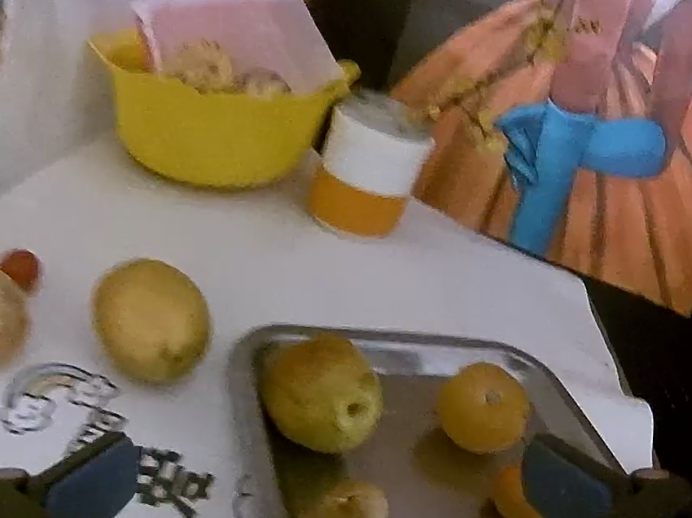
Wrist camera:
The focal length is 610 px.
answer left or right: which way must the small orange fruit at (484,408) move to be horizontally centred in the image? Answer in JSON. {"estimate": "left"}
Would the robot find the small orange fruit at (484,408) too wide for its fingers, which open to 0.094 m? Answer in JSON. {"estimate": false}
